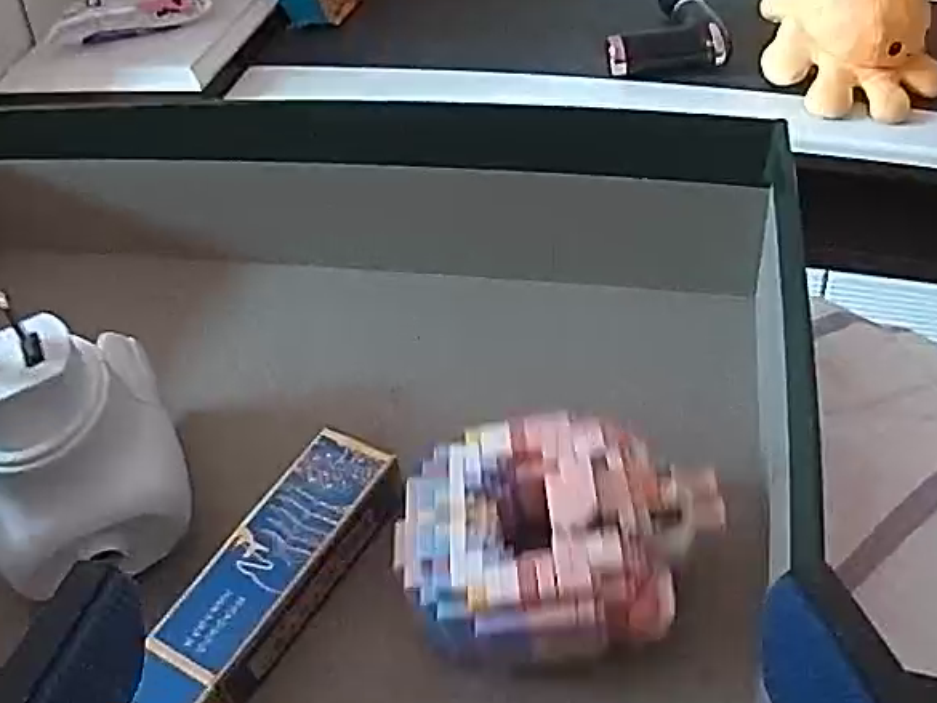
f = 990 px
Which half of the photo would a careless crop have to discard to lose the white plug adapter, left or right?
Left
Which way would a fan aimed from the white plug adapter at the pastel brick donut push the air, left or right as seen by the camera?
Right
